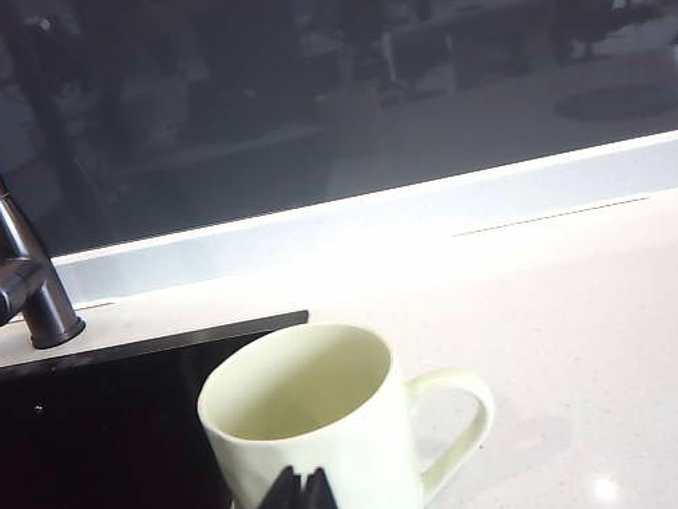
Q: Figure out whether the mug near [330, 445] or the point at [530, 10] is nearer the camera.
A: the mug near [330, 445]
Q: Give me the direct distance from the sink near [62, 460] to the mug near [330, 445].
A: about 25.5 cm
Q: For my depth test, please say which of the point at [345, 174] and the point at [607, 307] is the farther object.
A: the point at [345, 174]
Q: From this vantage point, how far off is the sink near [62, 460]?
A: about 40.5 cm
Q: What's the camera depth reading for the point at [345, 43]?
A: about 55.0 cm
